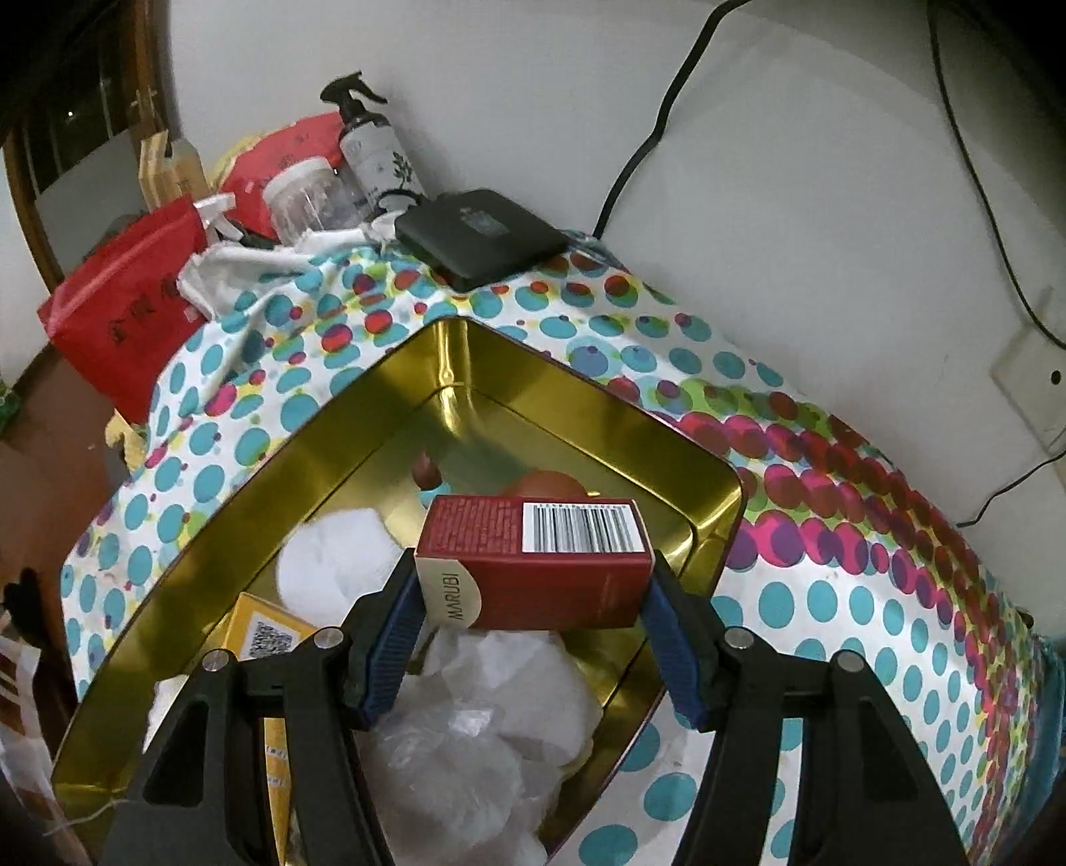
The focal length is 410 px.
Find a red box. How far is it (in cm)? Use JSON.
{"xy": [494, 560], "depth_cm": 9.7}
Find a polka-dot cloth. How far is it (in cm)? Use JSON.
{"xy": [841, 554], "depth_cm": 18.8}
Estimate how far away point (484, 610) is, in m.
0.104
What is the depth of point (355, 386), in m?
0.155
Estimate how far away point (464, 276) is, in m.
0.262
